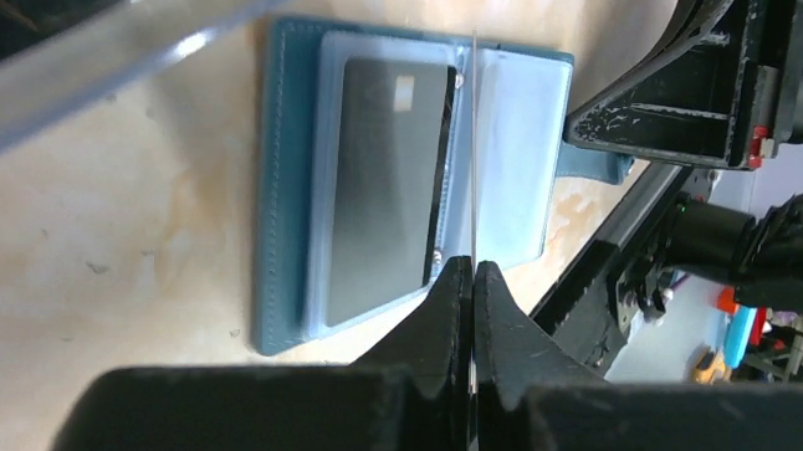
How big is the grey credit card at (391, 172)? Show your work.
Physical size ≈ 8.7 cm
Opposite edges: (381, 305), (400, 62)
Size in pixels = √((400 - 381)² + (305 - 62)²) = 244 px
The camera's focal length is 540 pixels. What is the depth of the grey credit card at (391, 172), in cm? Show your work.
Depth = focal length · physical size / size in pixels = 540 · 8.7 / 244 = 19.3 cm
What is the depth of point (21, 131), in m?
0.11
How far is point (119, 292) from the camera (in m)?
0.13
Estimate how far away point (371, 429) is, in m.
0.03
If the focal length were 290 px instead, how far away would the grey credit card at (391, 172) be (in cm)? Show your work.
Depth = focal length · physical size / size in pixels = 290 · 8.7 / 244 = 10.3 cm
